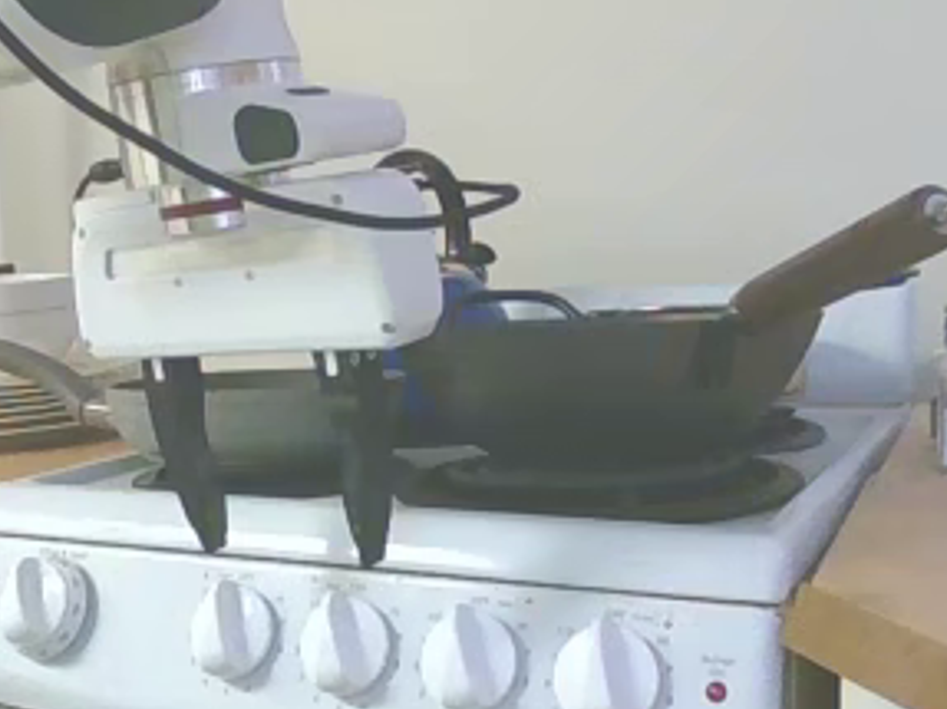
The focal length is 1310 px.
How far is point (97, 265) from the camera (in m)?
0.630
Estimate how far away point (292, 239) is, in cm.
55.6
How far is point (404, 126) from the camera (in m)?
0.556
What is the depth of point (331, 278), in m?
0.545
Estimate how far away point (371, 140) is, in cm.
53.5
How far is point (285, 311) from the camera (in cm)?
56.4
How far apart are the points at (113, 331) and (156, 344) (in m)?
0.029
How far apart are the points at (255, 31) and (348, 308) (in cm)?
12.4
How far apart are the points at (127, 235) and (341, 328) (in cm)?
13.1
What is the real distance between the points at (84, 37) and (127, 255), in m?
0.157
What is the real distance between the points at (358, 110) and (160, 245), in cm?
12.6
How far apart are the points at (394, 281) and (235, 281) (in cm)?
8.7
